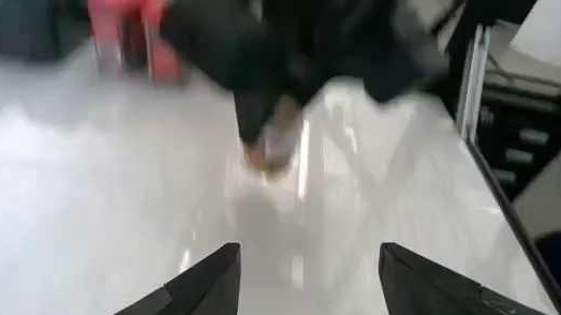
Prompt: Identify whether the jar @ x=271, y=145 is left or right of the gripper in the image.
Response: left

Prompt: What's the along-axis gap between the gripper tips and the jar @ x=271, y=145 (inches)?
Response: 7 in

